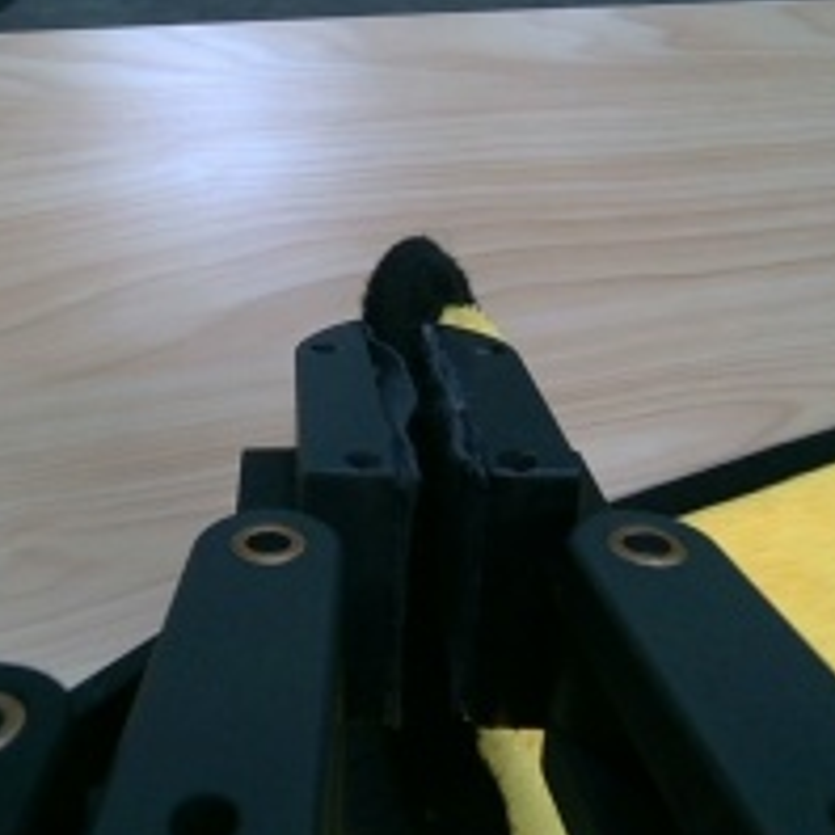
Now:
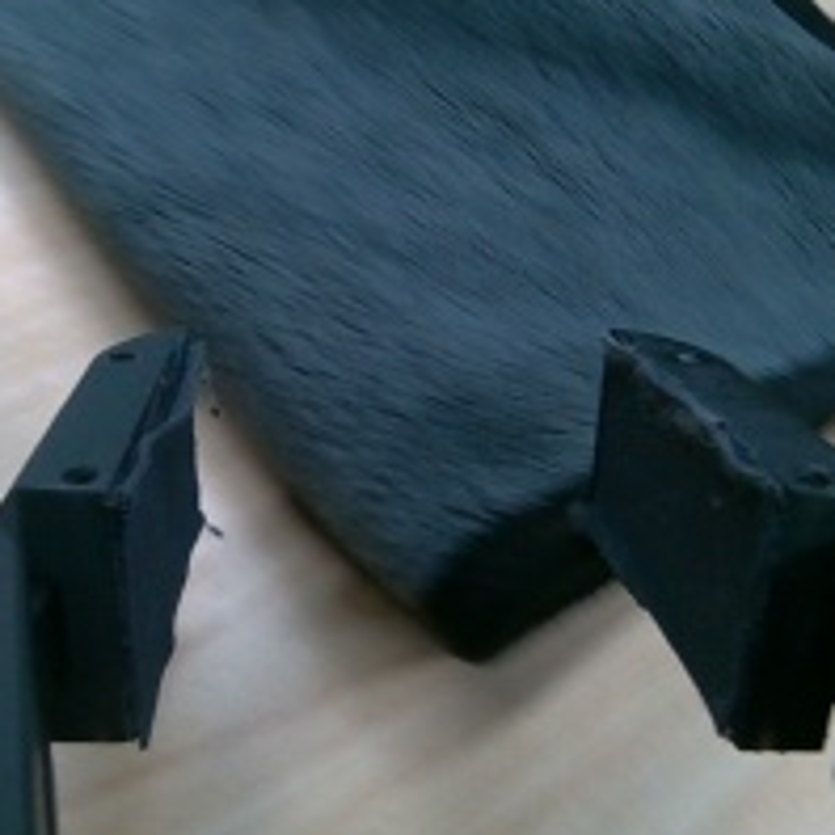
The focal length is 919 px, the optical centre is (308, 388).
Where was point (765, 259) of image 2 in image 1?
out of view
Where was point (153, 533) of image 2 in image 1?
on the gripper
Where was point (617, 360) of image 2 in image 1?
on the gripper
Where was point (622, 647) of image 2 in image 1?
out of view
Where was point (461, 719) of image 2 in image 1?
out of view
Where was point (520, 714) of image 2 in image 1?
out of view
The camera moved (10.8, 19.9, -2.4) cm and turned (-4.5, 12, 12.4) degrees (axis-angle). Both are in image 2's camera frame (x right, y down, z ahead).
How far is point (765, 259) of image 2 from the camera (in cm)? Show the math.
Match in image 1: out of view, so can't triangulate
Depth ~ 17.0 cm
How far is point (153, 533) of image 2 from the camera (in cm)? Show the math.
Match in image 1: it moves with the camera, so can't triangulate
Depth ~ 7.9 cm
